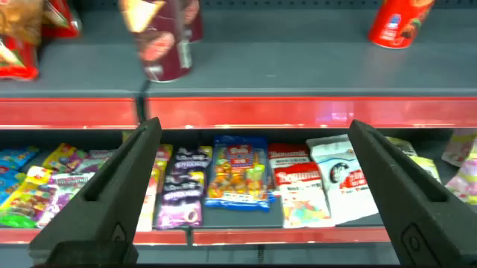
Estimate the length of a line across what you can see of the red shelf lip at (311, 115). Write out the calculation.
True size ≈ 3.9 cm
Endpoints: (311, 97), (311, 127)
Apparent size = 127 - 97 = 30 px
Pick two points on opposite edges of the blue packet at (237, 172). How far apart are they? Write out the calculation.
True size ≈ 15.4 cm
Endpoints: (211, 171), (266, 174)
Apparent size = √((266 - 211)² + (174 - 171)²) = 55 px
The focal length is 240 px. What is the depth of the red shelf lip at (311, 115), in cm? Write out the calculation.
Distance from the camera = focal length × true size / apparent size = 240 × 3.9 / 30 = 31.2 cm
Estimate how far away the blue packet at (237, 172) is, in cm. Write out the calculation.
Distance from the camera = focal length × true size / apparent size = 240 × 15.4 / 55 = 67.2 cm
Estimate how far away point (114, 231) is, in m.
0.079
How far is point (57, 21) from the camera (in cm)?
40.0
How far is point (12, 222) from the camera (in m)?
0.635
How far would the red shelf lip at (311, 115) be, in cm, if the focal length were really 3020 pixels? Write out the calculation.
Distance from the camera = focal length × true size / apparent size = 3020 × 3.9 / 30 = 392.6 cm
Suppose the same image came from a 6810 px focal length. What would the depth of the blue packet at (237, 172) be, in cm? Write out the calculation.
Distance from the camera = focal length × true size / apparent size = 6810 × 15.4 / 55 = 1906.8 cm
